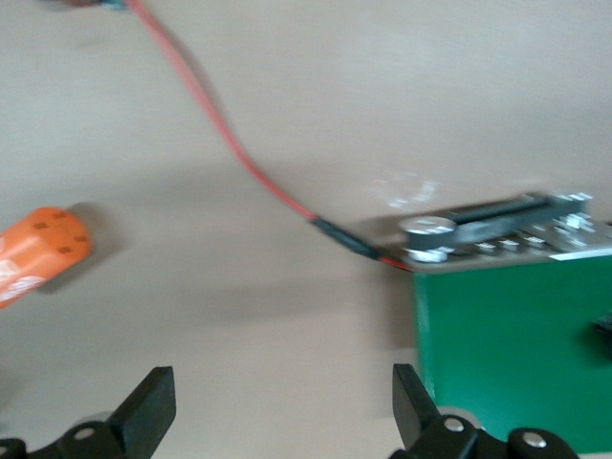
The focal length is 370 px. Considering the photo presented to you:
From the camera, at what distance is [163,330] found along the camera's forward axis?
313 mm

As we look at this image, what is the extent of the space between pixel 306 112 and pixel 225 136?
0.06 metres

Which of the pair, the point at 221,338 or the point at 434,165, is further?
the point at 221,338

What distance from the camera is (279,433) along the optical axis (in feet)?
1.12

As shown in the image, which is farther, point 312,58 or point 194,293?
point 194,293

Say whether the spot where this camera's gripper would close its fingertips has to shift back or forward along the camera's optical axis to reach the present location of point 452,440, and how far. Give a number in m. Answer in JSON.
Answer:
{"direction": "back", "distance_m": 0.067}

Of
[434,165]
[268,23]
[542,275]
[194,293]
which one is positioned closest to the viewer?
[542,275]

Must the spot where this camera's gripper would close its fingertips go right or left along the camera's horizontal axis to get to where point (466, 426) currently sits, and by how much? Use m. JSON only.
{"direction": "right", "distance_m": 0.054}

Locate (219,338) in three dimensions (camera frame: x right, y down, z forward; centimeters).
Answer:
(-7.6, 8.8, 31.3)

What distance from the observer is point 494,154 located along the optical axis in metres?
0.26

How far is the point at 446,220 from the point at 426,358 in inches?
3.54

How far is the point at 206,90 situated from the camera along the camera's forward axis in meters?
0.25

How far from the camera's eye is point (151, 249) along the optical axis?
0.29 metres

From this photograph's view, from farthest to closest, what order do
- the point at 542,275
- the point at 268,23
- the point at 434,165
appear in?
the point at 434,165
the point at 268,23
the point at 542,275

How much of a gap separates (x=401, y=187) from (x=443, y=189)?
0.101 ft

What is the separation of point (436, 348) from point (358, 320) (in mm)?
82

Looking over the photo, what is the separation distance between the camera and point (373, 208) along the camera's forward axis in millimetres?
276

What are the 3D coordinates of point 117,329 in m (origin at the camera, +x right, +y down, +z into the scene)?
(-0.164, 0.082, 0.314)

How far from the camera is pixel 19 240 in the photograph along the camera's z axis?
0.25 meters

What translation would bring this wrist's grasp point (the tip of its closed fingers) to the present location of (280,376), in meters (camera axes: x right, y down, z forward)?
(-0.014, 0.062, 0.159)

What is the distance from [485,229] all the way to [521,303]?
0.168 ft

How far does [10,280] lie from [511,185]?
0.36 m

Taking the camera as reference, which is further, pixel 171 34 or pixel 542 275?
pixel 171 34

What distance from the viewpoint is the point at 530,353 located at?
0.23 metres

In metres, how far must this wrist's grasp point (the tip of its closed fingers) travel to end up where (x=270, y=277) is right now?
0.14

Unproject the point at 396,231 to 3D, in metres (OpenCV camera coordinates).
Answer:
(0.066, -0.001, 0.281)

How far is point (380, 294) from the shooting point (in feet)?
0.97
